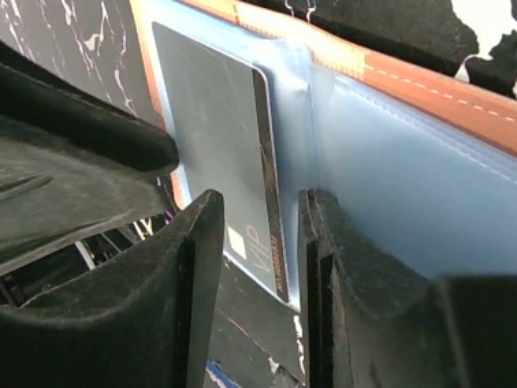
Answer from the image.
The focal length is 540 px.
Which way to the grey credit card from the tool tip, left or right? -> left
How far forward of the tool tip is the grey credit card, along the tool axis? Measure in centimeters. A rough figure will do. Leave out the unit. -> 2
